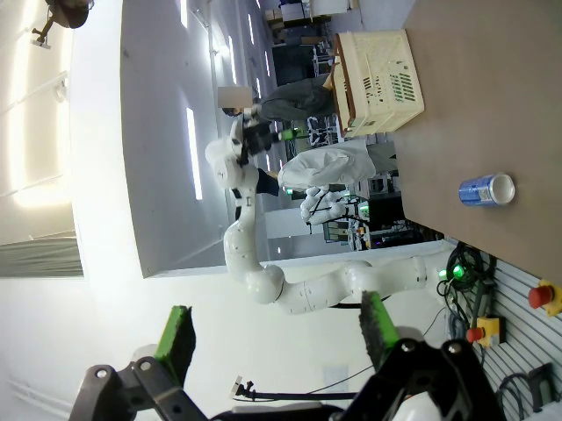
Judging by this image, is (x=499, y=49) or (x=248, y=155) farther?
(x=248, y=155)

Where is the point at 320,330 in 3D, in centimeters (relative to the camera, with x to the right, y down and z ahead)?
(25.6, 74.1, 195.1)

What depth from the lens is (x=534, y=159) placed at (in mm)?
344

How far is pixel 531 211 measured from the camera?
1.209ft

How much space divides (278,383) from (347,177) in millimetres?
1510

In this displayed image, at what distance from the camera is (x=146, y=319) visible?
208.9cm

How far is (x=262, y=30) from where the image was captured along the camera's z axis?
562.7cm

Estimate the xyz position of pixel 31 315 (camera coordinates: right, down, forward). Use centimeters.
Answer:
(-247.2, 97.8, 230.7)

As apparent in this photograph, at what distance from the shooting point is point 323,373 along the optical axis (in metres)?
1.988

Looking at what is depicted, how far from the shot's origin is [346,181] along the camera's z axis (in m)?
2.027

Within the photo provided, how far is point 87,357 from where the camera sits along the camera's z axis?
2.227 meters

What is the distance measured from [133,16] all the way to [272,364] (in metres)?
2.922

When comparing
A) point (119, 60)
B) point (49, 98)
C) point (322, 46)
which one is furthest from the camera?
point (322, 46)

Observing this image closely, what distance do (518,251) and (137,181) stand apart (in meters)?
2.285

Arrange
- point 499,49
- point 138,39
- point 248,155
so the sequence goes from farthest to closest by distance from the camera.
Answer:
point 138,39
point 248,155
point 499,49

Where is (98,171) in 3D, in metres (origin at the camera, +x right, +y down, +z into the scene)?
(-1.331, -0.327, 2.022)

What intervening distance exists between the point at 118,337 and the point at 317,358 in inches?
60.94

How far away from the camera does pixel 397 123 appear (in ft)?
3.072

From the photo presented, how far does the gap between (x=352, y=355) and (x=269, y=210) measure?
3529 millimetres

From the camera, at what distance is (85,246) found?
2.100 metres

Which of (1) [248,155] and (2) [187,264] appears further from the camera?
(2) [187,264]

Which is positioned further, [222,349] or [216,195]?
[216,195]

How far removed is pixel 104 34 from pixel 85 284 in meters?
1.988
